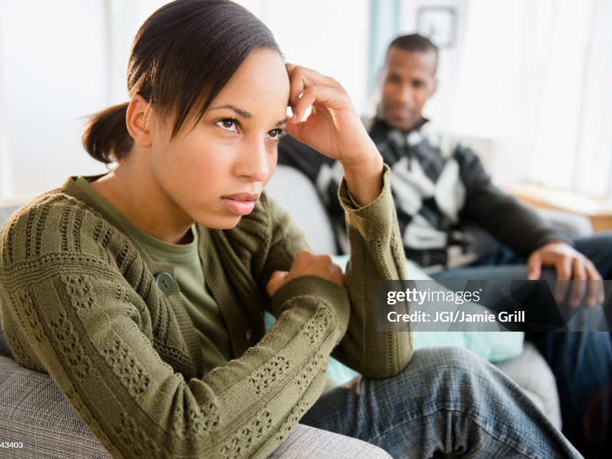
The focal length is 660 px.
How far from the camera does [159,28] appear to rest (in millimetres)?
974

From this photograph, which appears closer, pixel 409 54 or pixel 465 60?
pixel 409 54

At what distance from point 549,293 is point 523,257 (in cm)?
28

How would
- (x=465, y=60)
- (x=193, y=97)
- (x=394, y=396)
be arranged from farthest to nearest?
1. (x=465, y=60)
2. (x=394, y=396)
3. (x=193, y=97)

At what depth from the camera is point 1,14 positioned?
3.03 m

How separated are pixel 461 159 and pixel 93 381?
188cm

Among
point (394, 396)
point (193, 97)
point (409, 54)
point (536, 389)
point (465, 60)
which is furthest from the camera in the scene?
point (465, 60)

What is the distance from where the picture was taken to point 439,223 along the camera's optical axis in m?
2.35

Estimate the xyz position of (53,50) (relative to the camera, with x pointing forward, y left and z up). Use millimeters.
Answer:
(3289, 1257, 893)

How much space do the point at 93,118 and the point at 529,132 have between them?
3315 millimetres

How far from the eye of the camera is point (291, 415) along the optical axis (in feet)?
3.03

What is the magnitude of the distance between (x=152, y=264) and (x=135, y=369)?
28cm

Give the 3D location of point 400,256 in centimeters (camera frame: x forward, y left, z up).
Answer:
(120, -17, -5)

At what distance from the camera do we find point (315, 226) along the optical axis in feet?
6.83

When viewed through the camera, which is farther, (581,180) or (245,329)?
(581,180)

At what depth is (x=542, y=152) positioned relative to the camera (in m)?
3.89

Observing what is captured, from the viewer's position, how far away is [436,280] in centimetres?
207

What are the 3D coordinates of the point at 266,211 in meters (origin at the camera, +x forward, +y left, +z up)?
(1.28, 0.08, 0.03)

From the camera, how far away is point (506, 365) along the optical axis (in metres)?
1.73

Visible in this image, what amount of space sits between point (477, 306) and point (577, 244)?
0.57m

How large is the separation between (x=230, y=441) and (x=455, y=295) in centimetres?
120

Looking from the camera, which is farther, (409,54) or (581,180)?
(581,180)

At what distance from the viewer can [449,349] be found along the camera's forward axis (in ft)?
3.76
